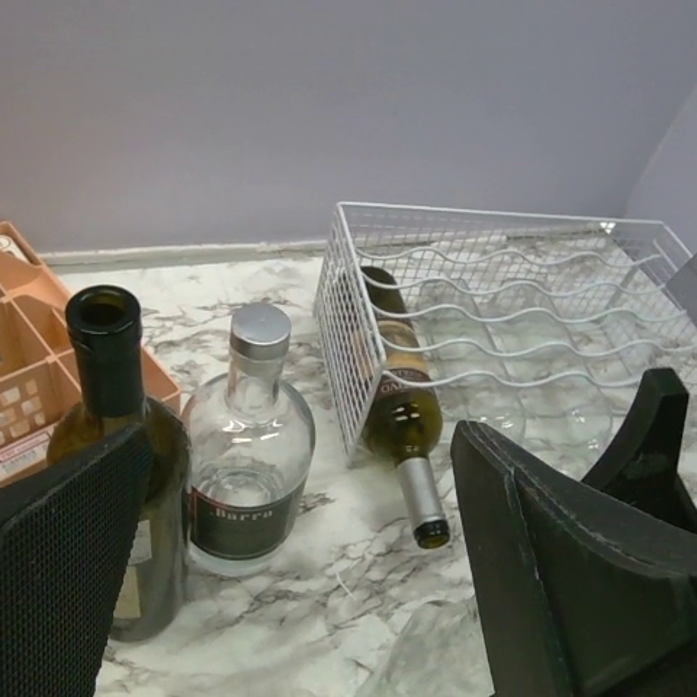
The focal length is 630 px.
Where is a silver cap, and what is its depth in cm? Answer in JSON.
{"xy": [259, 320], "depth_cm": 34.8}
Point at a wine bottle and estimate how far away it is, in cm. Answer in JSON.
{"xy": [105, 311], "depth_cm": 26.0}
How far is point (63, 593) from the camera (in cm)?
10.0
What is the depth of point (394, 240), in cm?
82.2
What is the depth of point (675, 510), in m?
0.26
